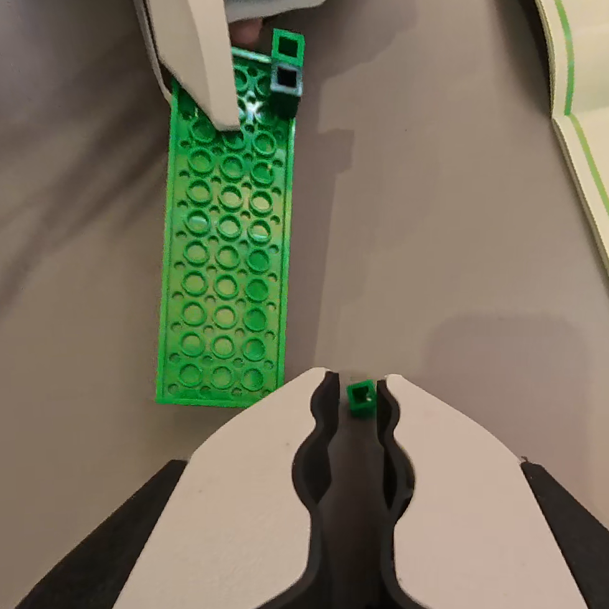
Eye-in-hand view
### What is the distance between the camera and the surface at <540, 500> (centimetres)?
Roughly 7.7 centimeters.

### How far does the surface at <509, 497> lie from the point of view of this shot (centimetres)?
Roughly 7.8 centimeters.

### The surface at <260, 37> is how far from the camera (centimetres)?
The surface at <260, 37> sits about 21.5 centimeters away.

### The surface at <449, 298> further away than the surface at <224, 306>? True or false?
true

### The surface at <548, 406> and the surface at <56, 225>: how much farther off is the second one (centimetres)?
It's 6.1 centimeters deeper.

